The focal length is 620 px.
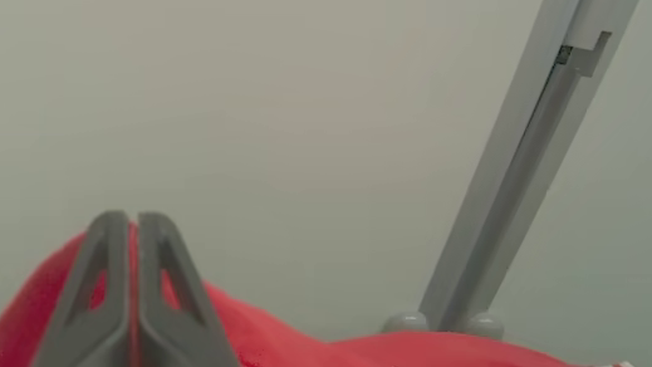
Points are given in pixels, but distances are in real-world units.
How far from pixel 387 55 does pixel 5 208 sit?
29.9 centimetres

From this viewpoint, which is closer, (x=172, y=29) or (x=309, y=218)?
(x=172, y=29)

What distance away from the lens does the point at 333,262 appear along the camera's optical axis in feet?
1.74

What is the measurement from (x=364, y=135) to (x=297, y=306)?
0.525 ft

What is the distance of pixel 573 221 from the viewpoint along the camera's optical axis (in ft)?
1.92

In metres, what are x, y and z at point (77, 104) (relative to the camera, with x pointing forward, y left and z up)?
(0.407, 0.170, 0.055)

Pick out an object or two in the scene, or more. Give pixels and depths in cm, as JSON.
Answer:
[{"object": "metal post", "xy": [584, 45], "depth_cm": 51.4}]

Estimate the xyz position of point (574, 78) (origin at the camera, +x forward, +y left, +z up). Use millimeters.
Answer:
(523, -177, 77)

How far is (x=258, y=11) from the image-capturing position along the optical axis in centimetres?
41.9

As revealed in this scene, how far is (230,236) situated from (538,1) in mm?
274

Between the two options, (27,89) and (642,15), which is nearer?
(27,89)

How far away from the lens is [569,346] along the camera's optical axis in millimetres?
655

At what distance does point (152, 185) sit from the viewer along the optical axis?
1.479ft

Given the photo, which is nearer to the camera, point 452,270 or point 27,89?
point 27,89

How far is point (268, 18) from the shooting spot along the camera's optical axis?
423 mm

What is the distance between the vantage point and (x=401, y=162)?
19.93 inches

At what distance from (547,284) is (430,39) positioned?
26.4 centimetres

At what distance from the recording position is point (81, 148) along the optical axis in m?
0.42
